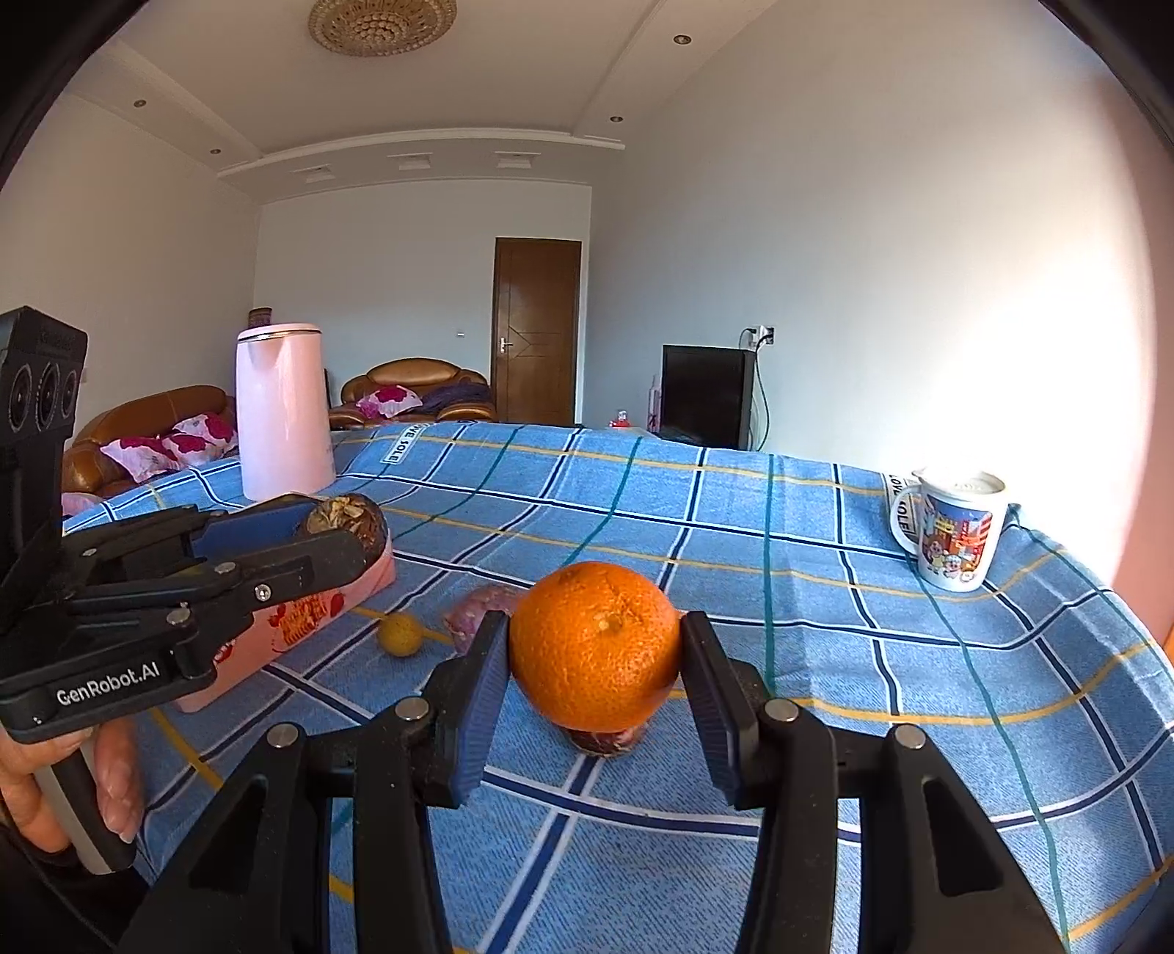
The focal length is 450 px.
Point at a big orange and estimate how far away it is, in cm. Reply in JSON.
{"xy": [594, 652], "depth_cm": 10.0}
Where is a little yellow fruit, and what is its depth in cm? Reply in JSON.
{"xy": [400, 635], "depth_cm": 22.7}
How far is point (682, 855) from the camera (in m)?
0.12
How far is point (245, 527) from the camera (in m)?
0.14
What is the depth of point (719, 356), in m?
1.72
